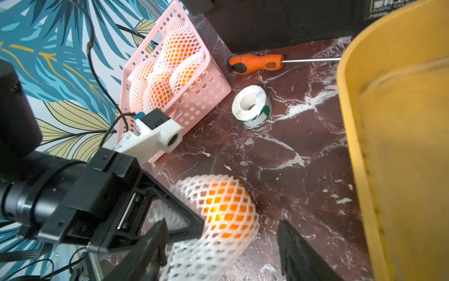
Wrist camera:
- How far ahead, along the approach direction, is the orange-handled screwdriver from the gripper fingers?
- about 0.218 m
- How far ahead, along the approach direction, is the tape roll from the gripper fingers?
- about 0.167 m
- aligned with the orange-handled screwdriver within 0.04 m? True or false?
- false
